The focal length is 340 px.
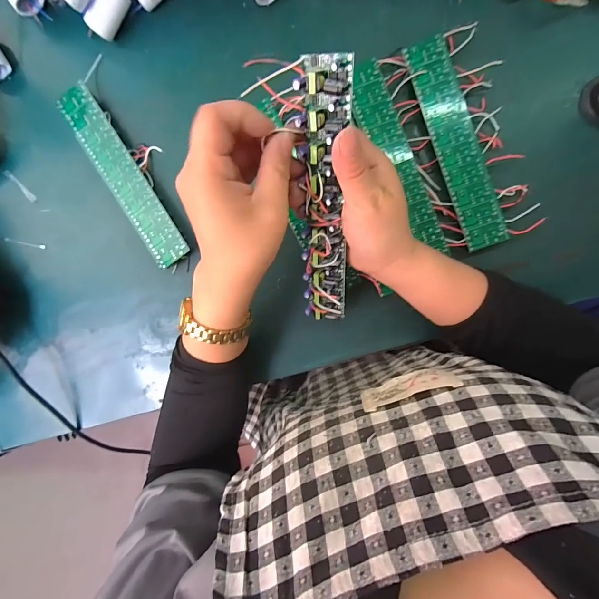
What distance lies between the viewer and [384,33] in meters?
0.350

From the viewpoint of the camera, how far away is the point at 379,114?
1.099 ft

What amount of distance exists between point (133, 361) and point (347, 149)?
30.8 cm

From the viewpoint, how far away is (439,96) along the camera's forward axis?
1.097 ft

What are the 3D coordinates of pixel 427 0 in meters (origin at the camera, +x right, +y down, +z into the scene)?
(0.124, -0.289, 0.344)

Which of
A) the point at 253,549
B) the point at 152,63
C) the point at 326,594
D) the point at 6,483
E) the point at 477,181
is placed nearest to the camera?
the point at 326,594

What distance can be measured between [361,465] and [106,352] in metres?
0.315

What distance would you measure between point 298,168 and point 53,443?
0.622 m

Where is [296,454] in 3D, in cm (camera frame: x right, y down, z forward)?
(-0.2, 9.0, 19.4)

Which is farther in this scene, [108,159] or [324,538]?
[108,159]

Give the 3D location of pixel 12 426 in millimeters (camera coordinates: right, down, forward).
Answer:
(-341, 151, 393)

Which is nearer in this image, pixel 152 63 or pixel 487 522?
pixel 487 522

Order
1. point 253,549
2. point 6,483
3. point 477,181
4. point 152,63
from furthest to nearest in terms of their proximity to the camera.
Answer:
point 6,483 > point 152,63 > point 477,181 > point 253,549

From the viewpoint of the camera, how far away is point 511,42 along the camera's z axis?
35.2cm

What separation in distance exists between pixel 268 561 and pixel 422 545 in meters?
0.073

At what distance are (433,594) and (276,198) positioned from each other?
0.715 ft

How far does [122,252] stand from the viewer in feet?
1.201

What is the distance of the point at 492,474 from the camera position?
6.19 inches

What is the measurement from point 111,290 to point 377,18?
38.9cm

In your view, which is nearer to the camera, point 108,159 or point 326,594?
point 326,594

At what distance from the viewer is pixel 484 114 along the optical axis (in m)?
0.339

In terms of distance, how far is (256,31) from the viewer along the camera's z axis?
0.358 meters

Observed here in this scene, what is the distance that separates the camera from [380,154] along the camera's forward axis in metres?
0.245
